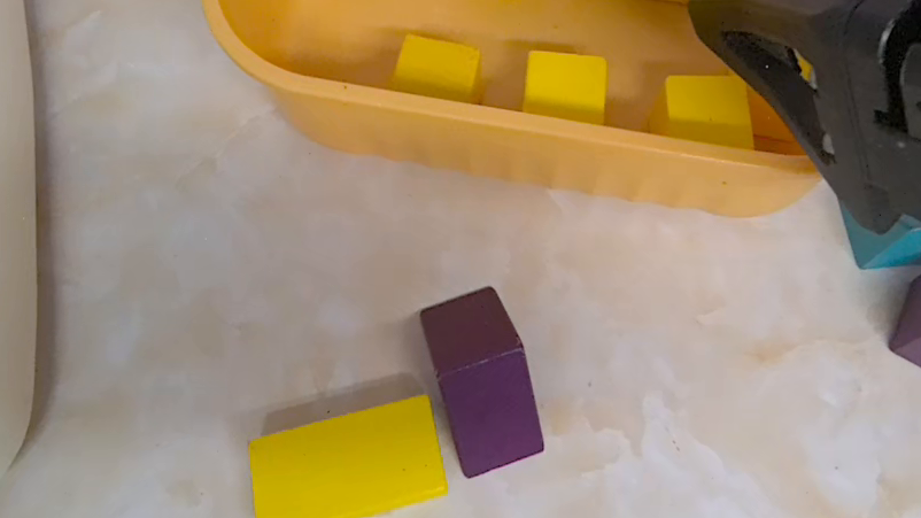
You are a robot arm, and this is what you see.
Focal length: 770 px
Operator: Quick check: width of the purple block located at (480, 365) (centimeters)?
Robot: about 2.8 cm
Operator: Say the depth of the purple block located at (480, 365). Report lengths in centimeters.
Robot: about 24.6 cm
